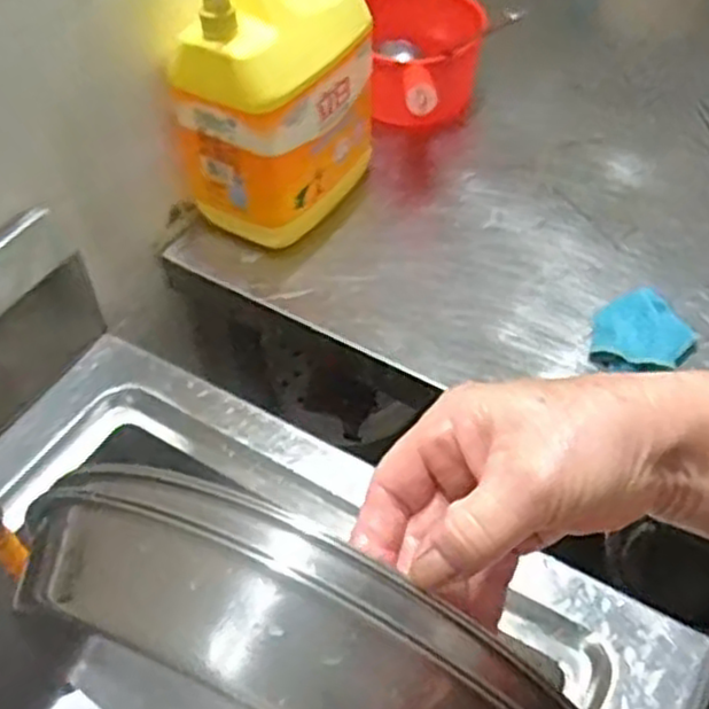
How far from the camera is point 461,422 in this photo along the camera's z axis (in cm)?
31.7

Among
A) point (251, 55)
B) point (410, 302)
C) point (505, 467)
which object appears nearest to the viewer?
point (505, 467)

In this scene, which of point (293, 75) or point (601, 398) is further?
point (293, 75)

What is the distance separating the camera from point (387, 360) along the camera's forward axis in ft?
2.565

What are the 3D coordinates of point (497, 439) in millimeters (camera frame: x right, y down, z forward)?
(53, 32, 307)

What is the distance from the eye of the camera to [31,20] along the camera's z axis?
2.234ft

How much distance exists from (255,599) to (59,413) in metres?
0.533

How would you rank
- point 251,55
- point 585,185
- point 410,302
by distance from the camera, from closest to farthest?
point 251,55
point 410,302
point 585,185

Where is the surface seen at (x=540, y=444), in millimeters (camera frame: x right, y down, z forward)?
(66, 32, 297)

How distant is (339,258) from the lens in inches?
35.13

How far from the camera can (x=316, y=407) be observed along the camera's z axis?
112.5 centimetres

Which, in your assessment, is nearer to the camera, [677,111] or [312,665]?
[312,665]

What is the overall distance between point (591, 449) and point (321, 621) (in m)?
0.116

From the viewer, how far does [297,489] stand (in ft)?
2.350

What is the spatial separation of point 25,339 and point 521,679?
0.594m

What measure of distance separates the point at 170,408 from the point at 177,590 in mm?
463

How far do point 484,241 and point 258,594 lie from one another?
24.57 inches

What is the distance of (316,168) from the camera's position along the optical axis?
851 mm

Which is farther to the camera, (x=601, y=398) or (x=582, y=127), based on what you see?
(x=582, y=127)

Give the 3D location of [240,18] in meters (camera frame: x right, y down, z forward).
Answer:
(-0.103, -0.301, 0.744)

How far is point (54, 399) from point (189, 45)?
355 mm

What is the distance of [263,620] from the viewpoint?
0.310 metres

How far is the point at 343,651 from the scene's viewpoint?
1.002ft
